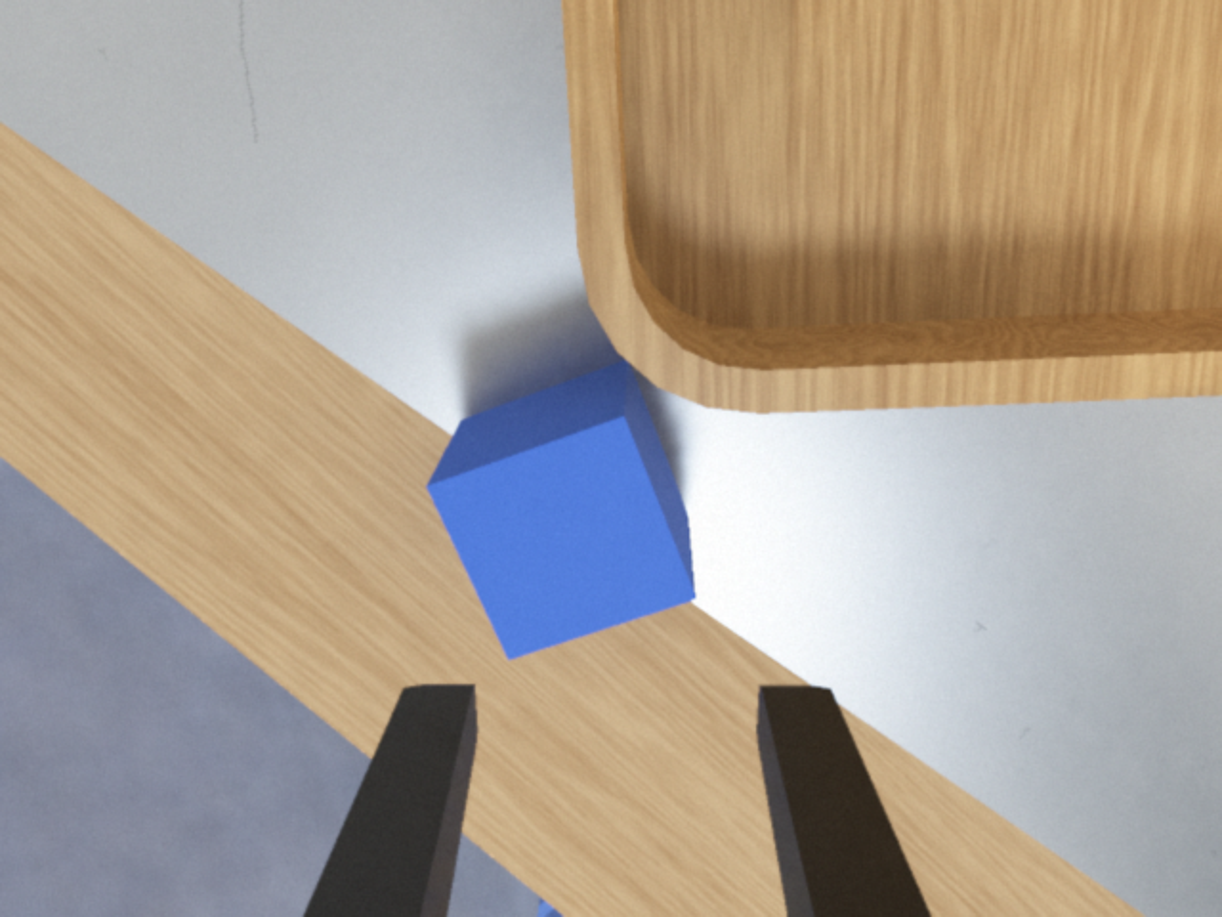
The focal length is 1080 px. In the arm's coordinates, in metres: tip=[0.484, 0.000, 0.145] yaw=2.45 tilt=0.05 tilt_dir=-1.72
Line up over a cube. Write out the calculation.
Cube: pixel (566, 512)
Where the gripper would land: (634, 353)
Error right in the image: about -0.012 m
Error up in the image: about -0.019 m
Image right, in the arm's axes = (cos(yaw), sin(yaw)) = (cos(2.45), sin(2.45)) = (-0.770, 0.638)
Image up, in the arm's axes = (-sin(yaw), cos(yaw)) = (-0.638, -0.770)
Move = error right * image right + error up * image up = -0.012 * (-0.770, 0.638) + (-0.019) * (-0.638, -0.770) = (0.021, 0.007) m
Target = tip + move = (0.484, 0.000) + (0.021, 0.007) = (0.505, 0.007) m
Length of the move = sqrt(0.021^2 + 0.007^2) = 0.022 m
Lined up before the move (within 0.02 m)? 0.022 >= 0.02, so no
